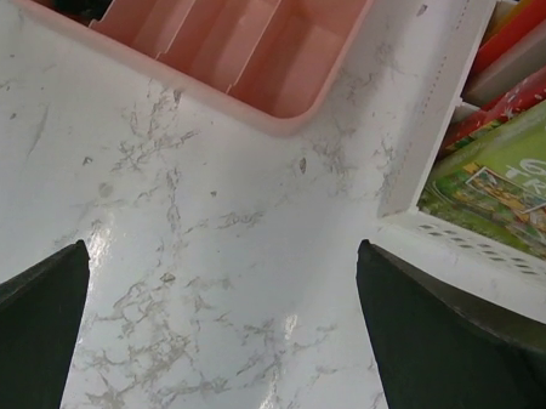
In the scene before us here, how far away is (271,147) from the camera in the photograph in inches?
16.35

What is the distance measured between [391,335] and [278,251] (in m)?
0.28

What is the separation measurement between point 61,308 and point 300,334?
30.0 centimetres

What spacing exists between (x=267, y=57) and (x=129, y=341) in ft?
0.90

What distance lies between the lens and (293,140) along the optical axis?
41.6 centimetres

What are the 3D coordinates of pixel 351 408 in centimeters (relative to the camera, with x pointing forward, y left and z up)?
(39.5, -6.2, -16.5)

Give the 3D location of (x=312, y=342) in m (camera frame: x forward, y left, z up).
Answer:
(0.400, -0.032, -0.114)

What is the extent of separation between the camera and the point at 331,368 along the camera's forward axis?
39.8 cm

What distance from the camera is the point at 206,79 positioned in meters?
0.42

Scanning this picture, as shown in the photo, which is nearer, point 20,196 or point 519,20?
point 519,20

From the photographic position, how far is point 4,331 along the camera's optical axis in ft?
0.30

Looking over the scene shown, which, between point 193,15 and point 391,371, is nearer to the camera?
point 391,371

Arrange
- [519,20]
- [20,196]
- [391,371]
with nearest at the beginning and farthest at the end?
[391,371] < [519,20] < [20,196]

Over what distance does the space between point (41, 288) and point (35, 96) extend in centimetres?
37.0

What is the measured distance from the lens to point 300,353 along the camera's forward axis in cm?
39.9

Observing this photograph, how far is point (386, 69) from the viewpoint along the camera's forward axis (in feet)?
1.39

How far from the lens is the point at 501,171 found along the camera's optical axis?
26.9cm

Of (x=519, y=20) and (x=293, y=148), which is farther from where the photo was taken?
(x=293, y=148)

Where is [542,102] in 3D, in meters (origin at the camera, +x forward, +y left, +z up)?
(0.232, -0.126, 0.048)

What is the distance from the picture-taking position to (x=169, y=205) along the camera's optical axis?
40.9 cm

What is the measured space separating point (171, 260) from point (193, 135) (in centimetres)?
11.1

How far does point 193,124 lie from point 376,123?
160 millimetres

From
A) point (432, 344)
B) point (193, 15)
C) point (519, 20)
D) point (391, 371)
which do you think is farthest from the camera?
point (193, 15)
